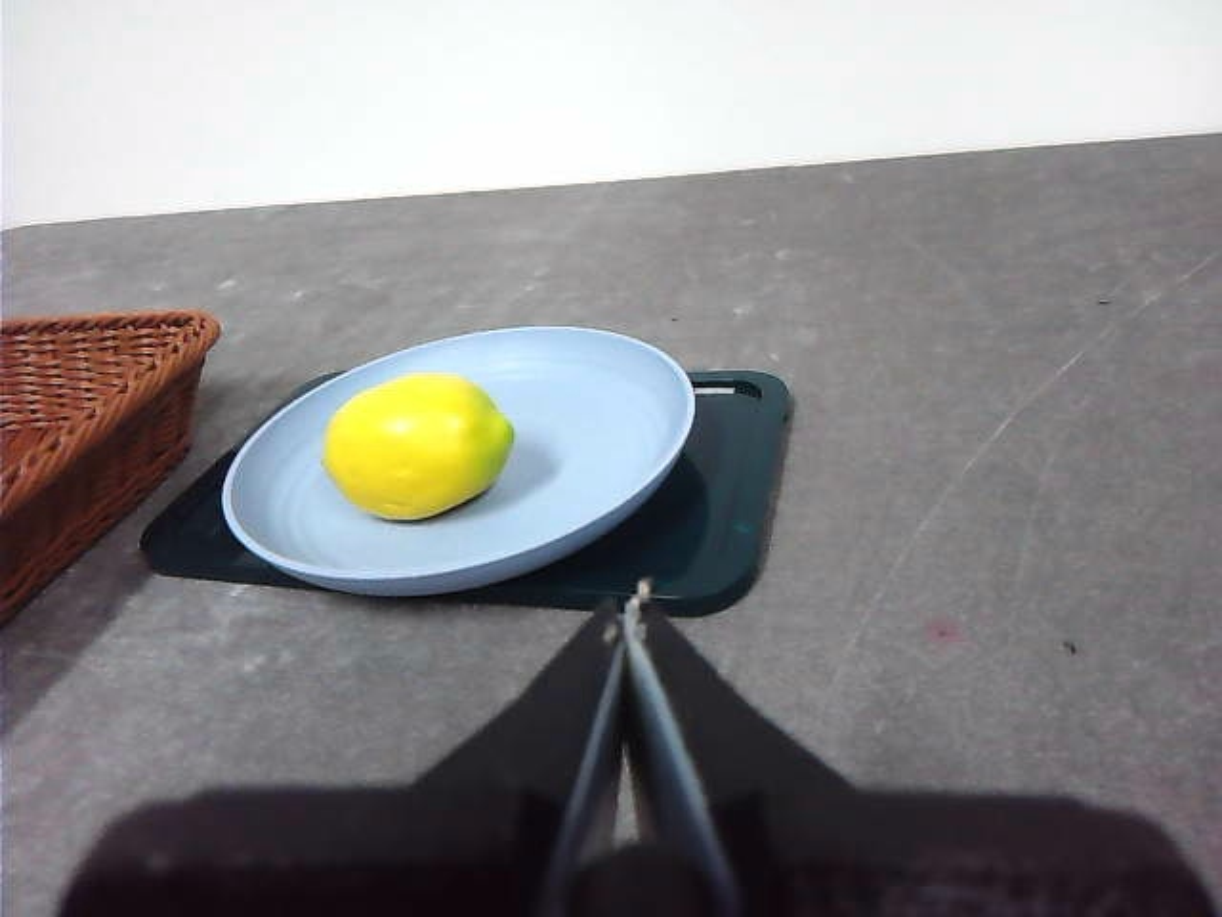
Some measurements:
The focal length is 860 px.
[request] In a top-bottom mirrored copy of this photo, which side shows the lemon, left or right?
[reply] Left.
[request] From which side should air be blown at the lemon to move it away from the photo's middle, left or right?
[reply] Right.
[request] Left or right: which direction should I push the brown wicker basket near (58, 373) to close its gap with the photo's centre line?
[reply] Right.
